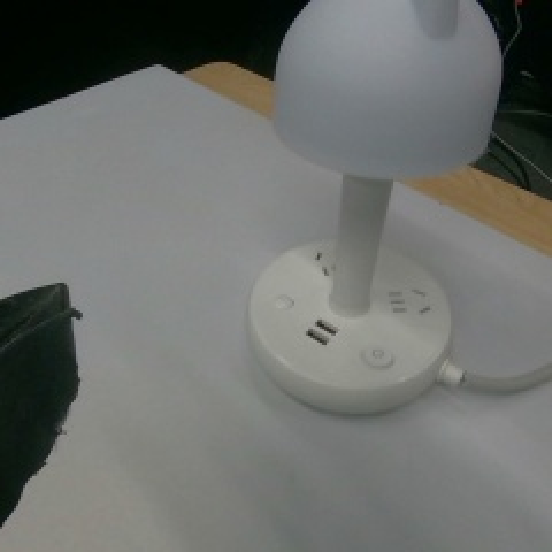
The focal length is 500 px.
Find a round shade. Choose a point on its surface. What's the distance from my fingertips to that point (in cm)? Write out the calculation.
Where the fingertips would meet: at (305, 304), depth ≈ 11.2 cm
Round shade: at (387, 77), depth ≈ 16.3 cm
Ahead = object depth - fingertip depth = 16.3 - 11.2 = 5.1 cm
Right of the fingertips ≈ 3.1 cm
Down from the fingertips ≈ -7.2 cm
Total distance = sqrt(ahead^2 + right^2 + down^2) = sqrt(5.1^2 + 3.1^2 + (-7.2)^2) = 9.4 cm
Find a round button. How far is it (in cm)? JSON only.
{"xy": [376, 357], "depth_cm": 26.0}
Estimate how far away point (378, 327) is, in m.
0.274
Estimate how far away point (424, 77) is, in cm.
16.3
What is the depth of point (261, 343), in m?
0.271
